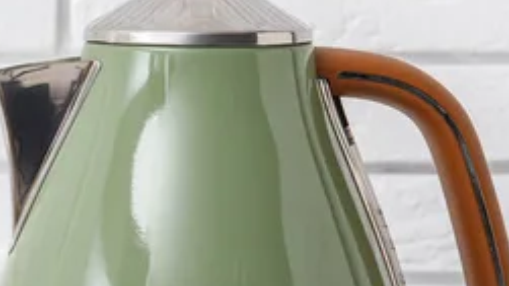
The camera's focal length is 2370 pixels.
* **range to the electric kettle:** 94 cm
